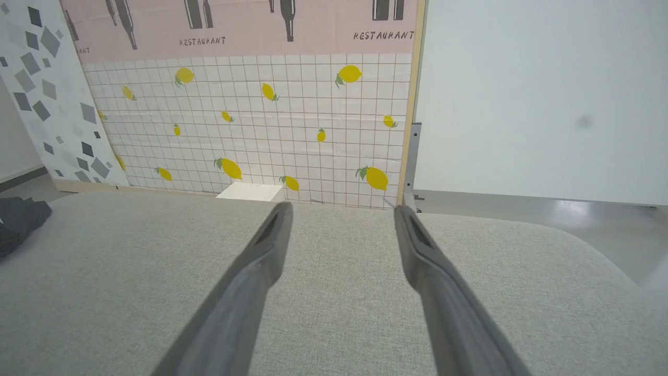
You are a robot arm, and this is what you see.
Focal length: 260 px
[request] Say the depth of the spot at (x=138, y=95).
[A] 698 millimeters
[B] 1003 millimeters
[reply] [B]
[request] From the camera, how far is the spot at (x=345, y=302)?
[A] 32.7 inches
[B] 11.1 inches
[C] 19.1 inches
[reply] [B]
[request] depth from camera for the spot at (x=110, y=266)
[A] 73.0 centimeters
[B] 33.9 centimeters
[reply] [B]
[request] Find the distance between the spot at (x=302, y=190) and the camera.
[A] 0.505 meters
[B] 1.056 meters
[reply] [B]
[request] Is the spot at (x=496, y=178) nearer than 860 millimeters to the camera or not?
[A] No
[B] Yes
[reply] [A]
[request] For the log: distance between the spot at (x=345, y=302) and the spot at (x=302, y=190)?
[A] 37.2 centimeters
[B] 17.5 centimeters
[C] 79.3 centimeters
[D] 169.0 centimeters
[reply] [C]
